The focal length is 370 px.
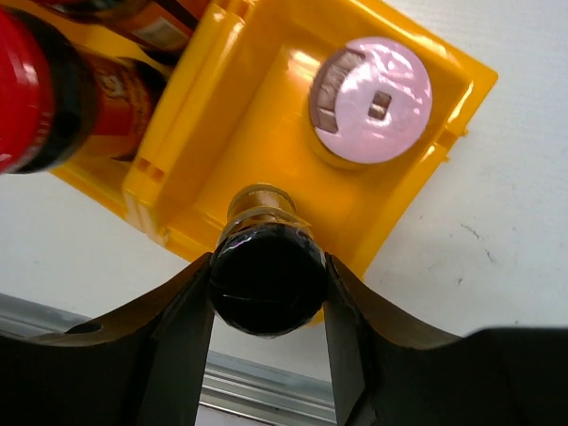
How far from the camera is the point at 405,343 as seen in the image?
0.060 m

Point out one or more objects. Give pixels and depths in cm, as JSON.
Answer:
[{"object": "pink-lidded shaker", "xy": [371, 102], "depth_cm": 13.8}, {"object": "dark spice jar", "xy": [268, 286], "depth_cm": 13.1}, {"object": "yellow three-compartment plastic tray", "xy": [259, 102], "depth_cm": 25.0}, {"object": "red-lidded jar", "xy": [8, 94], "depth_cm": 12.8}]

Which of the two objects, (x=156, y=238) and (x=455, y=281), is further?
(x=455, y=281)

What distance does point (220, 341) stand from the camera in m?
0.290

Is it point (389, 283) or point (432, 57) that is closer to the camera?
point (432, 57)

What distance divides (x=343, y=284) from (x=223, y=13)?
137 mm

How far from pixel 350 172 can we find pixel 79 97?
6.47 inches

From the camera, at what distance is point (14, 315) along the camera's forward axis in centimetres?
31.0

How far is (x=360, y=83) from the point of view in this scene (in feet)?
0.450

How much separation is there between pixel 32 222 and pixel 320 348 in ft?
0.813

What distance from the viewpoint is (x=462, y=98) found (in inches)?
6.53

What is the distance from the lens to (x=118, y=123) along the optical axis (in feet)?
0.613

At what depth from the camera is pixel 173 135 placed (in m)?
0.183

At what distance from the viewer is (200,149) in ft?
0.682

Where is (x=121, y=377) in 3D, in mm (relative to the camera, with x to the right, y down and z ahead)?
(-27, 27, 61)

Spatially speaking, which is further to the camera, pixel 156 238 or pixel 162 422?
pixel 156 238

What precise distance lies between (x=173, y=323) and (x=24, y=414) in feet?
0.145

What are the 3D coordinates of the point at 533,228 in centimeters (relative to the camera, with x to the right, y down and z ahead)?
(16.8, 1.0, 24.5)
